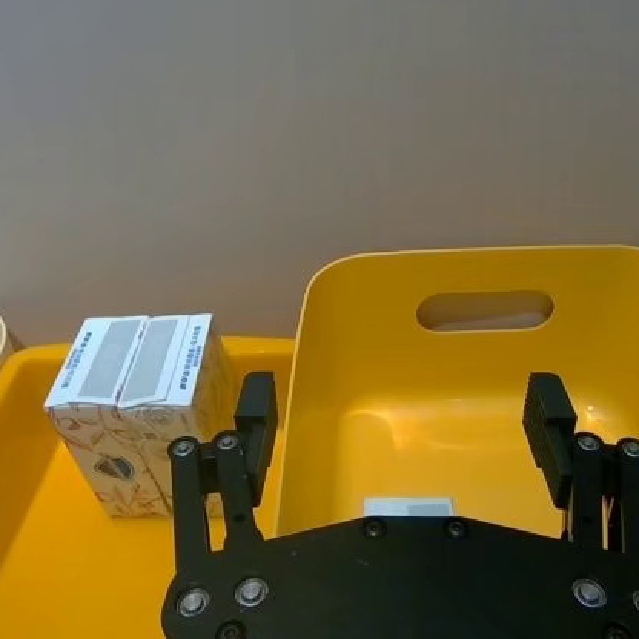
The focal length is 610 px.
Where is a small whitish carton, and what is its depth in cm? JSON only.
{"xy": [80, 404], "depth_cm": 27.7}
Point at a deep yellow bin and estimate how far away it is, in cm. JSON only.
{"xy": [401, 409], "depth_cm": 39.0}
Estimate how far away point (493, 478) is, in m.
0.35
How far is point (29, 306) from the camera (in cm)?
38.2
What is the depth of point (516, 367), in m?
0.38
